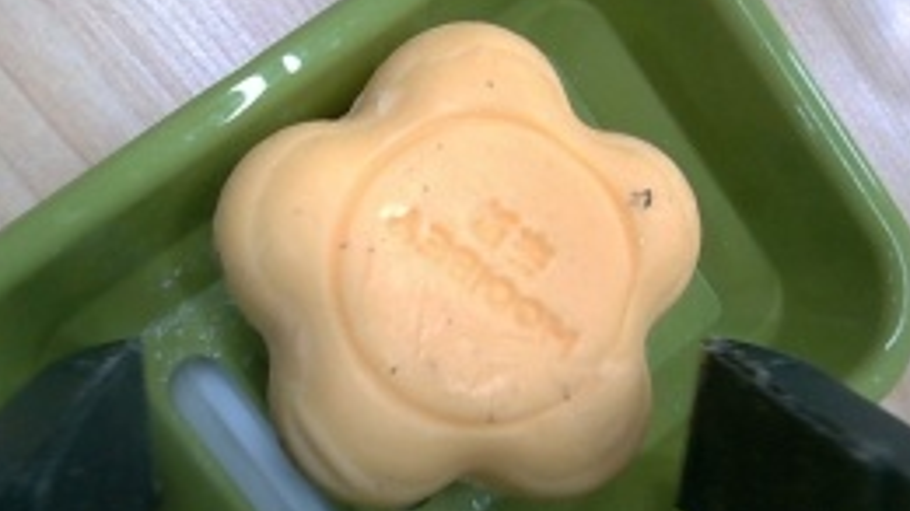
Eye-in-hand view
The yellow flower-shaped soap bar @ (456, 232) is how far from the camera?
Close to 7.6 cm.

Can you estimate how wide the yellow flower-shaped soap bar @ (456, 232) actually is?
Probably around 4.9 cm.

